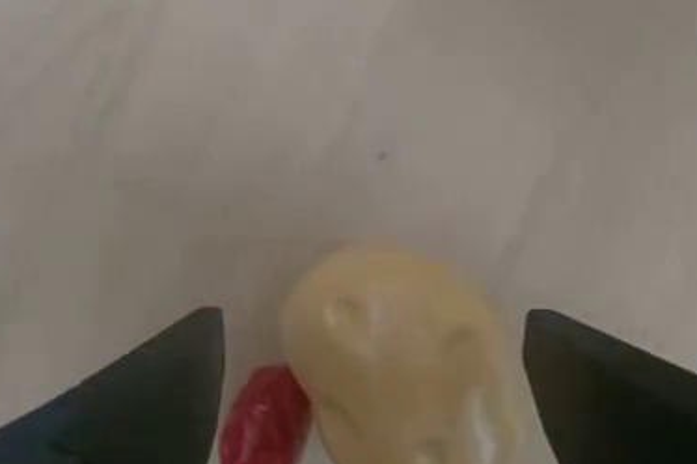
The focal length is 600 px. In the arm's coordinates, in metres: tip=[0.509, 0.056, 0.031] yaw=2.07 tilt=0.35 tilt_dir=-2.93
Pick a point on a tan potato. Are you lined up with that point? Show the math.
Tan potato: pixel (405, 384)
Where the gripper would land: (359, 336)
Gap right in the image ≈ 0.008 m
Gap up in the image ≈ -0.008 m
Image right, in the arm's axes = (cos(yaw), sin(yaw)) = (cos(2.07), sin(2.07)) = (-0.479, 0.878)
Image up, in the arm's axes = (-sin(yaw), cos(yaw)) = (-0.878, -0.479)
Move = gap right · image right + gap up · image up = 0.008 · (-0.479, 0.878) + (-0.008) · (-0.878, -0.479) = (0.003, 0.011) m
Target = tip + move = (0.509, 0.056) + (0.003, 0.011) = (0.512, 0.067) m
Length of the move = √(0.003² + 0.011²) = 0.011 m
Lined up (within 0.02 m)? 0.011 < 0.02, so yes
